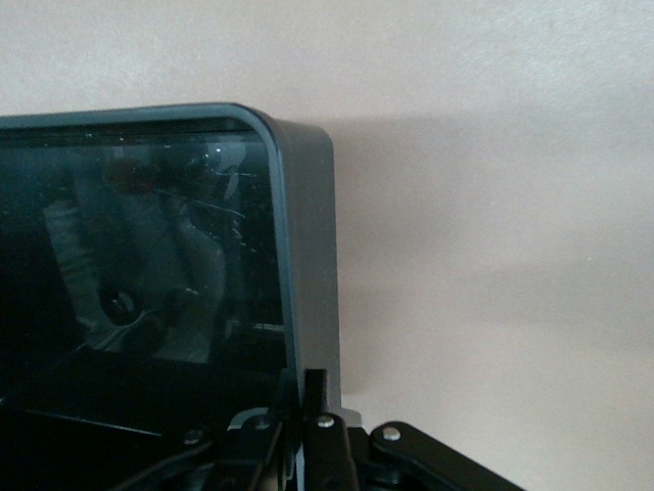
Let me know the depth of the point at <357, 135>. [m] roughly 0.217 meters
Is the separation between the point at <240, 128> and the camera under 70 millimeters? nope
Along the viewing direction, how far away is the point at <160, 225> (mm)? roughly 248 millimeters
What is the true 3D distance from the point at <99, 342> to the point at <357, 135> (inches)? roughly 9.4 inches
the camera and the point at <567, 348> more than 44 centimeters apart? nope
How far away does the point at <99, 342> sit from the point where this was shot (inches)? roughly 11.4 inches
